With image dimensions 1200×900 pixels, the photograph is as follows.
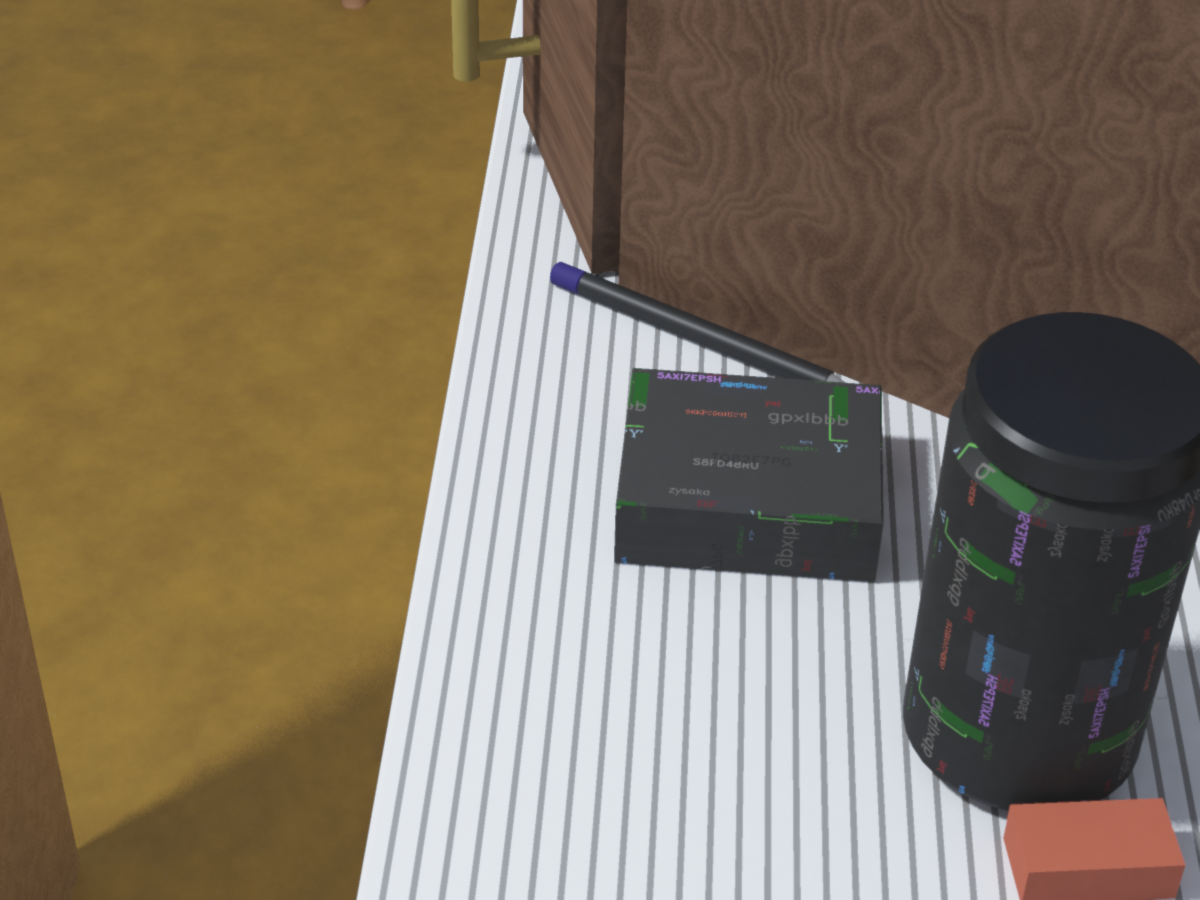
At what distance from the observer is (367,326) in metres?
2.041

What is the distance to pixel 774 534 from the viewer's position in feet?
2.389

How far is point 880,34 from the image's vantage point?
728mm

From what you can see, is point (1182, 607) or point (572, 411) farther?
point (572, 411)

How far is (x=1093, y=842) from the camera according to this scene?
63.8 cm

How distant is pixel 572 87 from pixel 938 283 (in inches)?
6.65

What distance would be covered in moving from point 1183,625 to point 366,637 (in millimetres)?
1084

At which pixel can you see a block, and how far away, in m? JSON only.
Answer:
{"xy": [1093, 850], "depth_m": 0.635}

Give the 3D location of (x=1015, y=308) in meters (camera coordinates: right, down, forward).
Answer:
(0.143, -0.049, 0.760)

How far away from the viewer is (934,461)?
2.581ft

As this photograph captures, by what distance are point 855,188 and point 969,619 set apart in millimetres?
204

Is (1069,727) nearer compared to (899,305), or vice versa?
(1069,727)

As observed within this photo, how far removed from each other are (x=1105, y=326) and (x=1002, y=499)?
0.210 ft

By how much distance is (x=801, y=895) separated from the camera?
640mm

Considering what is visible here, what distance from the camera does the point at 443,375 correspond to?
198.9 centimetres

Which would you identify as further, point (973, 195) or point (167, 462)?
point (167, 462)

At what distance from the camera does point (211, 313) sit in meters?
2.052

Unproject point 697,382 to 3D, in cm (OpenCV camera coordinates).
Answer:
(3.4, -2.4, 77.3)

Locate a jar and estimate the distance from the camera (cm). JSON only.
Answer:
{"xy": [1055, 559], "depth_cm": 59.1}
